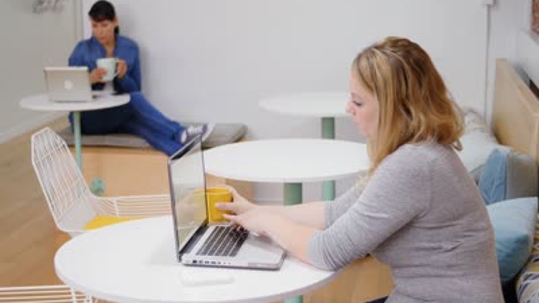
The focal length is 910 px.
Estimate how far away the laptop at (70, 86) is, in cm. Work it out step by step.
Edge pixels: (45, 84), (90, 84)
Actual span ≈ 24.6 cm
Span in the image = 90 − 45 = 45 px
Distance from the camera = focal length × actual span ÷ span in the image = 910 × 24.6 ÷ 45 = 497.5 cm
